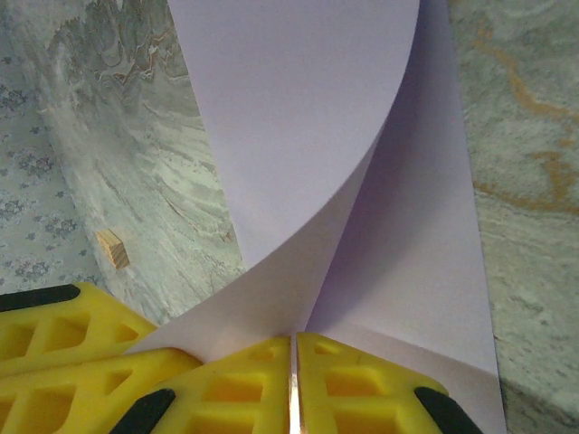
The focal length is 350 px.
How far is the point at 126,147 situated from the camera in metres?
0.245

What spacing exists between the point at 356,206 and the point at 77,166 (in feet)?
1.514

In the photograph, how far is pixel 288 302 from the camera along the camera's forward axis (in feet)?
0.294

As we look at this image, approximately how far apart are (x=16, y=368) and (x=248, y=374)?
0.057 meters

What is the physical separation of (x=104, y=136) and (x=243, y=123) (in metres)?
0.214

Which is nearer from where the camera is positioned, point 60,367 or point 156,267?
point 60,367

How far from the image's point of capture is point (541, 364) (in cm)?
6.9

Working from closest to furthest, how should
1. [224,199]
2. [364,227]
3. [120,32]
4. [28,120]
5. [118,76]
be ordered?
[364,227], [224,199], [120,32], [118,76], [28,120]

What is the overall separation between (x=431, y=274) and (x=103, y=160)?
31.4 cm

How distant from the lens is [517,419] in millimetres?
78

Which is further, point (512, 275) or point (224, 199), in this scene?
point (224, 199)

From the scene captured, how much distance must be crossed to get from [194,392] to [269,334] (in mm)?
32

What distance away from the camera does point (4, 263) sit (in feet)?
1.937

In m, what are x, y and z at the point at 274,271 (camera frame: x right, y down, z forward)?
(-0.004, 0.013, 0.086)

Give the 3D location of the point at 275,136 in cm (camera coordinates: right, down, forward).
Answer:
(-0.5, -2.5, 11.1)

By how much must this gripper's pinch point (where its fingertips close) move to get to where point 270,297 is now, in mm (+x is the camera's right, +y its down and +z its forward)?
(-6, -15, -5)

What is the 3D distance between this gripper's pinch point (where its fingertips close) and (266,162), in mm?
61

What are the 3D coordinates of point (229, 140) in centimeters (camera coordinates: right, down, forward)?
(-2.3, -2.9, 13.3)

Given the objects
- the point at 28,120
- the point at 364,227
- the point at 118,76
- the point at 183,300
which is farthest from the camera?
the point at 28,120

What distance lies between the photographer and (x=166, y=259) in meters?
0.260

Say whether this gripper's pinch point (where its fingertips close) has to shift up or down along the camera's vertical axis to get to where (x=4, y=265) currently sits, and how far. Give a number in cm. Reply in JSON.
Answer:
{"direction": "down", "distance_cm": 4.6}

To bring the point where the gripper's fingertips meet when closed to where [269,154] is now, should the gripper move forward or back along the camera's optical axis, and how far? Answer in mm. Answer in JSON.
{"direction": "forward", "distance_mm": 23}

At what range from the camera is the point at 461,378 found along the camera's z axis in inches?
3.38

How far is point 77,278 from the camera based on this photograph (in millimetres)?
660

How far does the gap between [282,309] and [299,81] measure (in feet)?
0.198

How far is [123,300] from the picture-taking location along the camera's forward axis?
1.759 feet

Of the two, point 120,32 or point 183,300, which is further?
point 183,300
